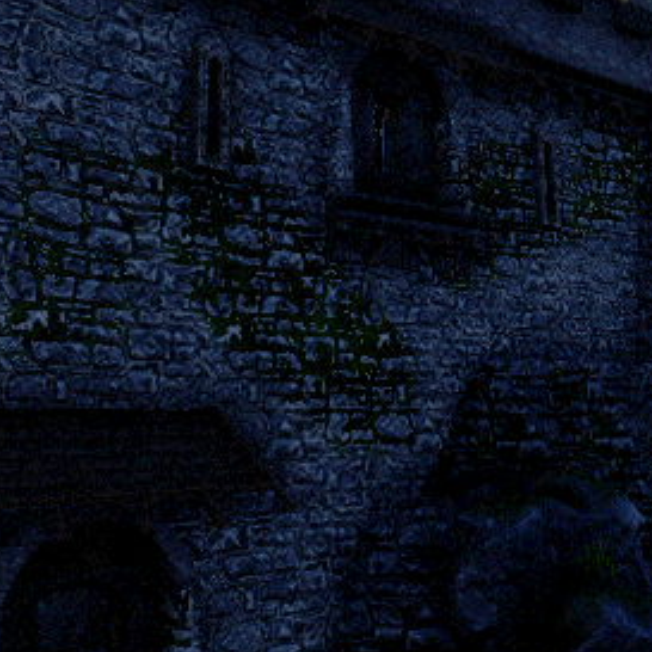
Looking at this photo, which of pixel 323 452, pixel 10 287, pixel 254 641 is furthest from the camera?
pixel 323 452

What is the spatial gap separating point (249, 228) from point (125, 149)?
108 inches

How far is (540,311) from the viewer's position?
18.8 metres

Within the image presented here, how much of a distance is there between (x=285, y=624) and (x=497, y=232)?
966cm

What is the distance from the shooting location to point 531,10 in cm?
1884

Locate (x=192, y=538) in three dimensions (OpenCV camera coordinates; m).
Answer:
(-2.31, 3.52, 13.24)

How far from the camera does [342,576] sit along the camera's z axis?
15.0 meters

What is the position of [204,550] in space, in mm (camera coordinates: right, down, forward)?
(-2121, 3746, 13355)

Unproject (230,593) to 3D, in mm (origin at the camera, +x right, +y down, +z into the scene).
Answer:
(-1697, 4512, 13603)

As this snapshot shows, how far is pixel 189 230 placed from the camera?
1349 centimetres

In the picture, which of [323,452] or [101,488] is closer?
[101,488]

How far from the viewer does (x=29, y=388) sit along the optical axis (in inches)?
463

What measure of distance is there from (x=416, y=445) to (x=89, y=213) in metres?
8.14

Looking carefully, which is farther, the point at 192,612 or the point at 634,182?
the point at 634,182

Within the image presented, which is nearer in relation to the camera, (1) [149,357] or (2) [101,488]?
(2) [101,488]

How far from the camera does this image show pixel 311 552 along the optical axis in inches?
575

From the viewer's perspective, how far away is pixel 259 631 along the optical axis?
547 inches

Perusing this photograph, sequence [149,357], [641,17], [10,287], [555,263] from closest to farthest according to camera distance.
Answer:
[10,287], [149,357], [555,263], [641,17]

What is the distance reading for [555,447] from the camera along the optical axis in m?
17.9

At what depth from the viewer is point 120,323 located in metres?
12.7

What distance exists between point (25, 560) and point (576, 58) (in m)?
17.2

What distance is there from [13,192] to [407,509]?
9.57 m

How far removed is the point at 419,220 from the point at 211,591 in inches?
323
